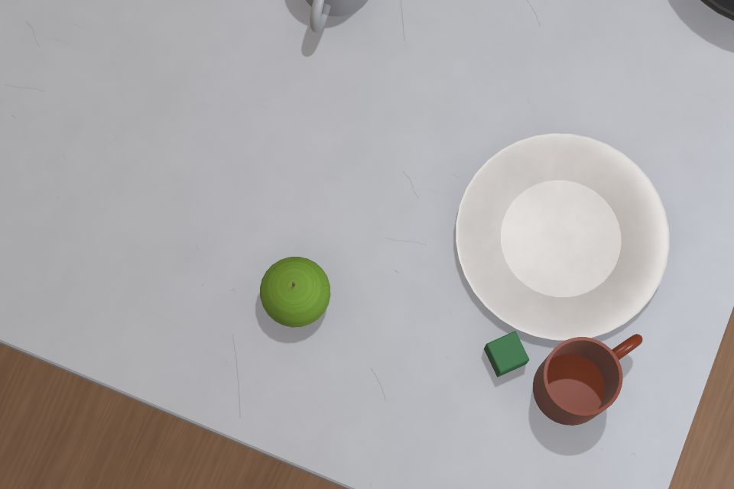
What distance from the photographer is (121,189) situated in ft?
4.336

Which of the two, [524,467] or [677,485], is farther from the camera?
[677,485]

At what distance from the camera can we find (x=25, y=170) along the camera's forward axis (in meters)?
1.326

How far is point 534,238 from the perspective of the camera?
51.52 inches

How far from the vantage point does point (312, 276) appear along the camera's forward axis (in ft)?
4.090

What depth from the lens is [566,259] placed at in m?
1.304

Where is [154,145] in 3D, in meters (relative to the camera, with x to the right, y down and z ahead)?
(-0.203, -0.095, 1.332)

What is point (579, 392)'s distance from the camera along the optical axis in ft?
4.182

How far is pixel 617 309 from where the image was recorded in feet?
4.212

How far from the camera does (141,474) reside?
198.4 centimetres

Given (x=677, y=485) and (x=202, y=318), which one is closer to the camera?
(x=202, y=318)

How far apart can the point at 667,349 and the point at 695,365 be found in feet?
0.096

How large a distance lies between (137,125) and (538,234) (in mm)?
396

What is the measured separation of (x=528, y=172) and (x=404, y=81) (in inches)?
5.92

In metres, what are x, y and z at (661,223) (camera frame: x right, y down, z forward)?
(0.275, -0.020, 1.301)

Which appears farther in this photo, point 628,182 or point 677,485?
point 677,485

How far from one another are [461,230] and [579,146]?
14.0 cm
